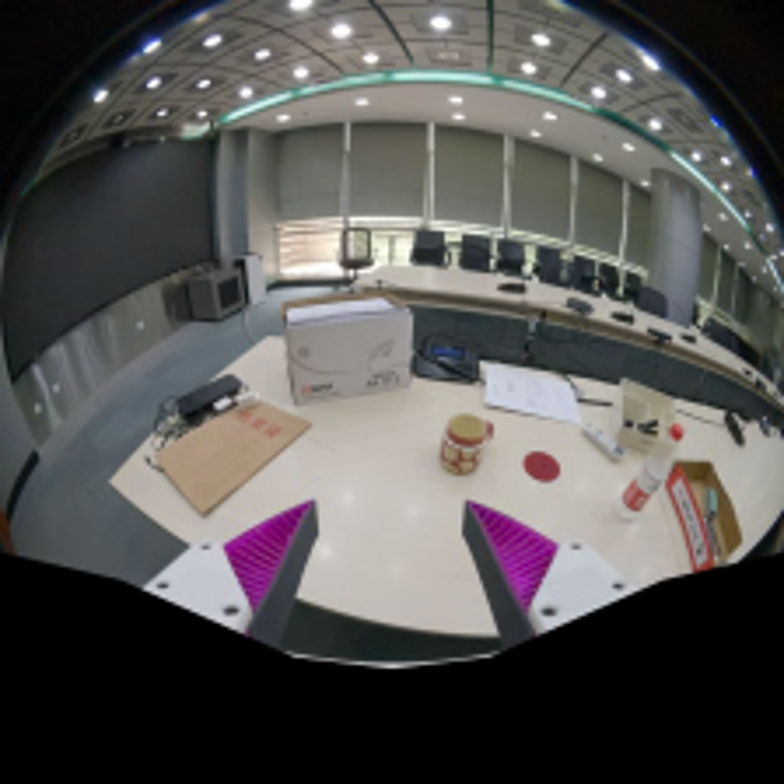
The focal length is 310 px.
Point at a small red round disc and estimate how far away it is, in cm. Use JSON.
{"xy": [544, 463], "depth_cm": 61.0}
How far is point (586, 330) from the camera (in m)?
1.721
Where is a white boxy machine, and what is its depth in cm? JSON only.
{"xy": [348, 344], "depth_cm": 72.0}
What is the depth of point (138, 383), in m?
2.384
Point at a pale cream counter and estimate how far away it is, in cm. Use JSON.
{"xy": [369, 509], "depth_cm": 51.4}
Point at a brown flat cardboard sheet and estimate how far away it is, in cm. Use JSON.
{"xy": [232, 449], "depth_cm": 61.0}
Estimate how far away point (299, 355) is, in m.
0.690
